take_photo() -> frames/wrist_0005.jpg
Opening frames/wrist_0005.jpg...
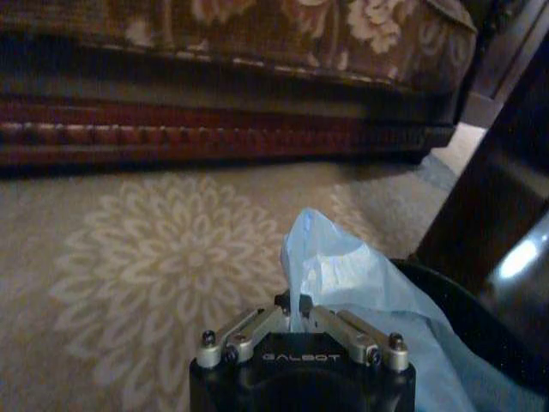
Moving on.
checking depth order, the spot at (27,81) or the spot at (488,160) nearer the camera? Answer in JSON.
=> {"answer": "spot at (27,81)"}
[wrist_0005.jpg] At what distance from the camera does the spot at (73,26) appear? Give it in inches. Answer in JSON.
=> {"answer_in": 13.7}
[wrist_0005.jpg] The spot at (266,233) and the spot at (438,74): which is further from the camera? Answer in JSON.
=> {"answer": "spot at (438,74)"}
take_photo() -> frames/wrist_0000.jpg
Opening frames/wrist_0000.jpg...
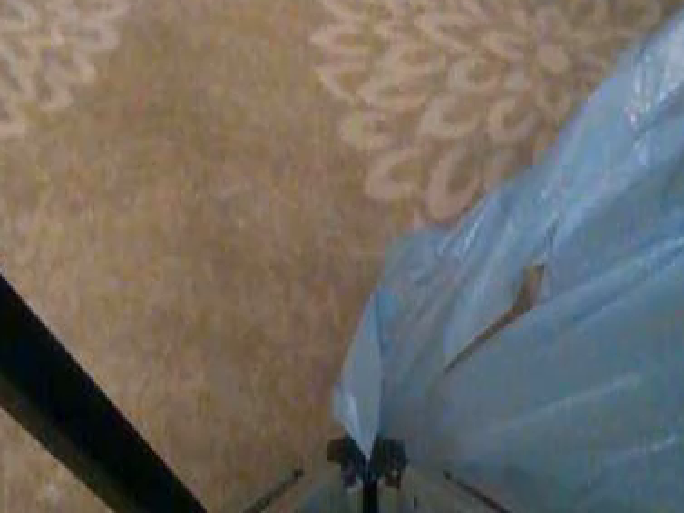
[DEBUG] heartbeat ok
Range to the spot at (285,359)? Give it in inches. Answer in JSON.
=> {"answer_in": 15.4}
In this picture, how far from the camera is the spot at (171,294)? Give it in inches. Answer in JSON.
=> {"answer_in": 15.9}
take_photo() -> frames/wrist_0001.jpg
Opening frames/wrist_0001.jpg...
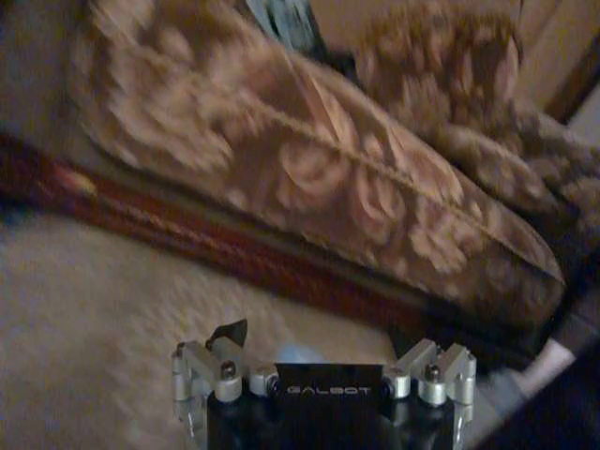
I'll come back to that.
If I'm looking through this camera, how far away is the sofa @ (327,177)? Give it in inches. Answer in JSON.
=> {"answer_in": 23.6}
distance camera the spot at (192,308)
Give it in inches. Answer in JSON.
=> {"answer_in": 29.1}
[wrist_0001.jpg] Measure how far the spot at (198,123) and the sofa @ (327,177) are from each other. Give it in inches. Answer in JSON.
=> {"answer_in": 9.8}
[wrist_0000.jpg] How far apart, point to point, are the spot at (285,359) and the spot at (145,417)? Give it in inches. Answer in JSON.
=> {"answer_in": 3.6}
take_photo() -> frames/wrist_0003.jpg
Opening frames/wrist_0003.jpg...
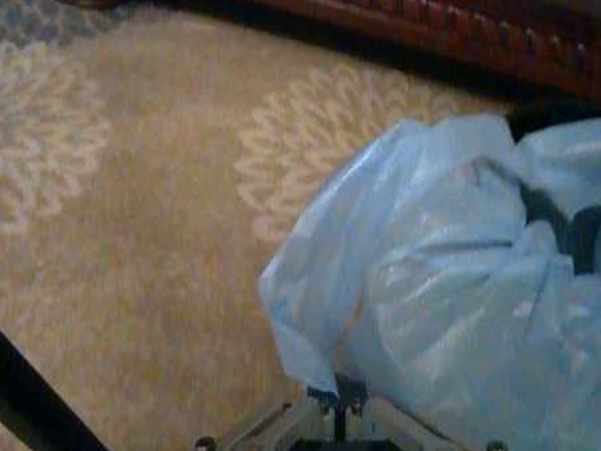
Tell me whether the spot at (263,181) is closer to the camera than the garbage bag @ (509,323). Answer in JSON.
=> {"answer": false}
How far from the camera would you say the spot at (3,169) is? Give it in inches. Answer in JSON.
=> {"answer_in": 20.7}
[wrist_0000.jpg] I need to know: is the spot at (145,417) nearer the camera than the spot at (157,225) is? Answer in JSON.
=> {"answer": true}
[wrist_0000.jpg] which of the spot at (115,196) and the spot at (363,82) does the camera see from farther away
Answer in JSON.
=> {"answer": "spot at (363,82)"}
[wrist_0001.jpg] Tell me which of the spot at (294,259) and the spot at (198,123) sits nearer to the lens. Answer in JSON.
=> {"answer": "spot at (198,123)"}
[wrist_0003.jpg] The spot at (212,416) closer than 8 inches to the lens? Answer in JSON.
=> {"answer": false}
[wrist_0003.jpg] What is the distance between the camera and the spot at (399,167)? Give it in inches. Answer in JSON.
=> {"answer_in": 7.1}
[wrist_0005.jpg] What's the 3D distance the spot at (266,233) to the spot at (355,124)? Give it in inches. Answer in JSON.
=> {"answer_in": 16.4}
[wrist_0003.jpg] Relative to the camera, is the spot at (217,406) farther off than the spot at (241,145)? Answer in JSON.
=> {"answer": false}
